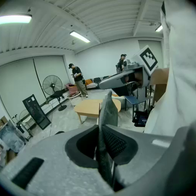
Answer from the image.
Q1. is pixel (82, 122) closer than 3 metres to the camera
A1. yes

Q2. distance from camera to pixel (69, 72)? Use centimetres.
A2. ~336.0 centimetres

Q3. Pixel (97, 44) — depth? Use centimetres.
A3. ~287.1 centimetres

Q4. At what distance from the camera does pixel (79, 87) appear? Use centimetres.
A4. ~273.4 centimetres

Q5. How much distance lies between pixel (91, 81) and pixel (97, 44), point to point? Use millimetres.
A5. ~2572 millimetres

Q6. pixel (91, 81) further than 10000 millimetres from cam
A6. no

